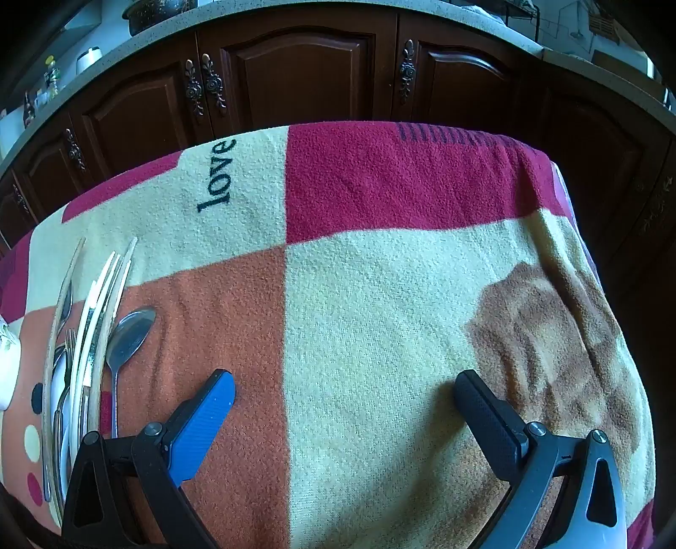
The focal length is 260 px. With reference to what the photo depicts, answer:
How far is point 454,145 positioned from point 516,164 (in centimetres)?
5.9

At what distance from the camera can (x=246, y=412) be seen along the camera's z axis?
0.10m

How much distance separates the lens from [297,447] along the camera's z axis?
0.305ft

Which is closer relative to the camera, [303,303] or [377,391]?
[377,391]

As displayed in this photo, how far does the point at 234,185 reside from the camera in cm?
14.9

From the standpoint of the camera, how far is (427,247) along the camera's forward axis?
148 mm

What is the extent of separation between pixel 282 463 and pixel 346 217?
0.435 feet

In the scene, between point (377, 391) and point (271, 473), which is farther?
point (377, 391)

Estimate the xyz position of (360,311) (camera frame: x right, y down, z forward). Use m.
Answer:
(0.010, 0.005, 0.129)

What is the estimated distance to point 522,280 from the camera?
0.14 m

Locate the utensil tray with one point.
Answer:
(51,338)

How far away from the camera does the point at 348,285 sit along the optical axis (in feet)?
0.45

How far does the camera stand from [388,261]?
0.468 ft

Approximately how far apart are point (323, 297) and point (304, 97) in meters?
0.51

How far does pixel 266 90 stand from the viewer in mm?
386

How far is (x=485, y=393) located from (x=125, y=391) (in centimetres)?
17.5

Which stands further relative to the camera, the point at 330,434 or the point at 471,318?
the point at 471,318

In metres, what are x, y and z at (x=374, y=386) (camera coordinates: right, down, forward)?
(0.015, 0.037, 0.109)
